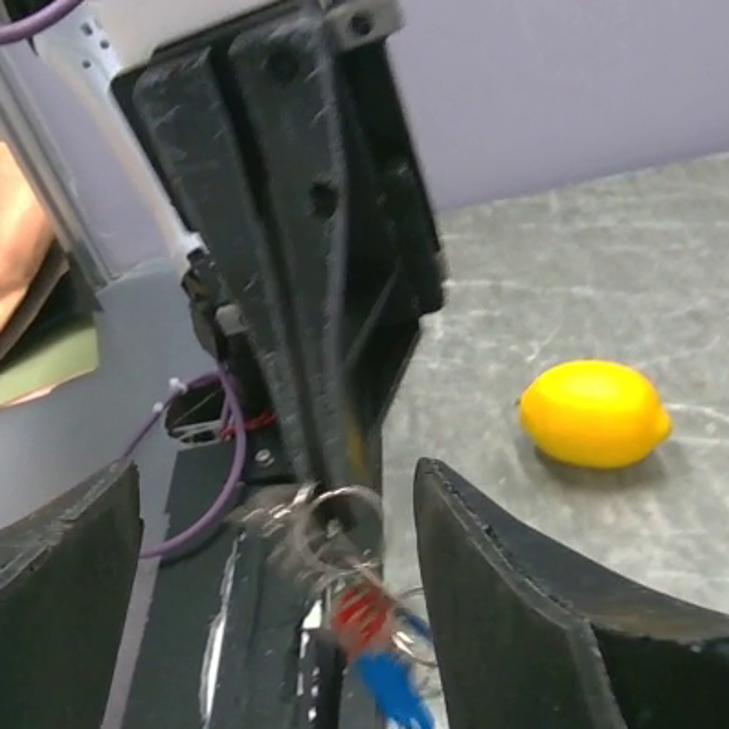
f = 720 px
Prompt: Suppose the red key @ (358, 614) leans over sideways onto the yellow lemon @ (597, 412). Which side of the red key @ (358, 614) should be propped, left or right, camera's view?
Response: Right.

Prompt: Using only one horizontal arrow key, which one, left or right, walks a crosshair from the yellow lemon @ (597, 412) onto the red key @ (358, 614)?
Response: Left.

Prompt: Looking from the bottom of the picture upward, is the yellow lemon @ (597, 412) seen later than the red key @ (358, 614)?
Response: Yes.

